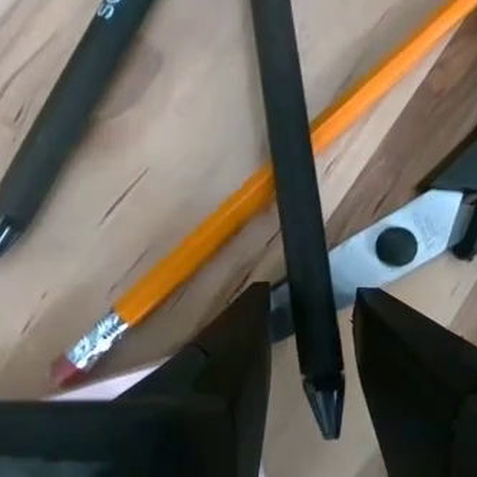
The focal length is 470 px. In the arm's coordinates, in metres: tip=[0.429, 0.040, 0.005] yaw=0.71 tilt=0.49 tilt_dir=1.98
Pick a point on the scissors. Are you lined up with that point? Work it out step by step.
Scissors: pixel (473, 210)
Spot straight below the gripper: (319, 297)
Offset right in the picture: about 0.043 m
Offset up in the picture: about 0.021 m
Picture right, in the arm's axes = (cos(yaw), sin(yaw)) = (cos(0.71), sin(0.71)) = (0.758, 0.652)
Picture up, in the arm's axes = (-sin(yaw), cos(yaw)) = (-0.652, 0.758)
Move = offset right * picture right + offset up * picture up = 0.043 * (0.758, 0.652) + 0.021 * (-0.652, 0.758) = (0.019, 0.044) m
Goal = tip + move = (0.429, 0.040) + (0.019, 0.044) = (0.448, 0.084) m
Distance to move = sqrt(0.019^2 + 0.044^2) = 0.048 m
Lined up (within 0.02 m)? 0.048 >= 0.02, so no
